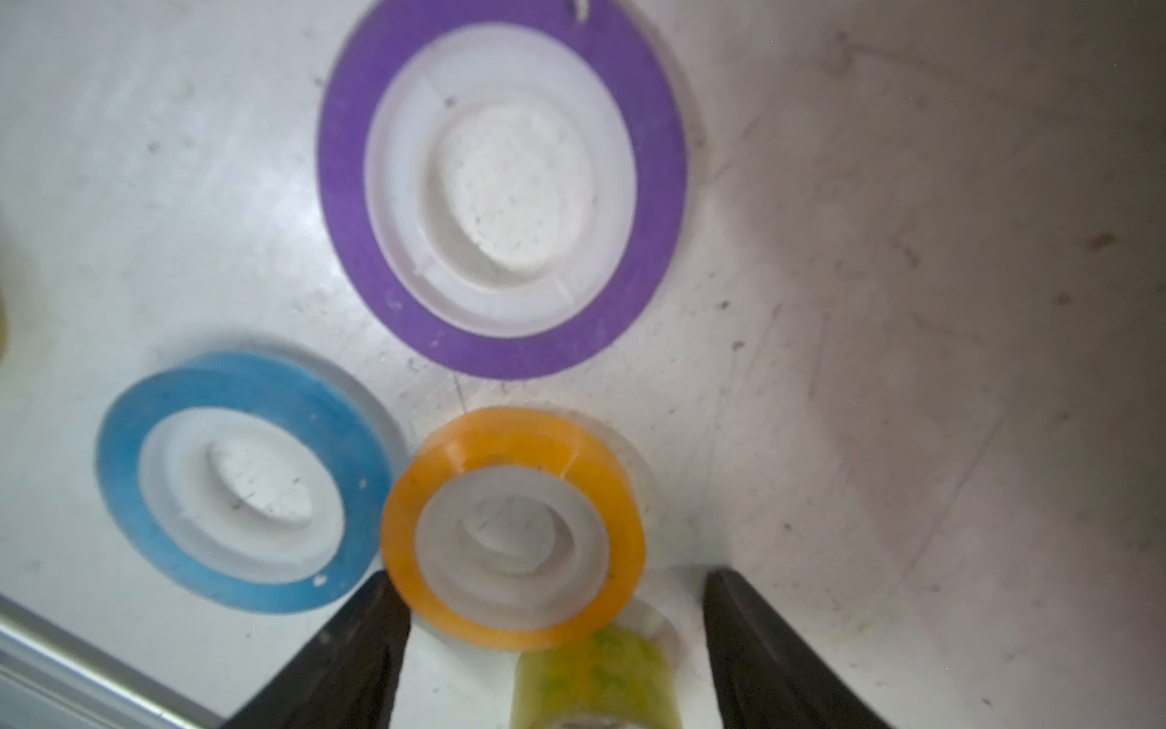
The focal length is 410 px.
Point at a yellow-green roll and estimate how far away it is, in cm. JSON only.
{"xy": [593, 678], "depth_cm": 9.0}
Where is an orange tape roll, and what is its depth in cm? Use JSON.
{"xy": [512, 529], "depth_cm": 9.5}
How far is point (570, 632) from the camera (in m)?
0.090
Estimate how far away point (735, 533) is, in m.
0.094
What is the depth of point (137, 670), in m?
0.111
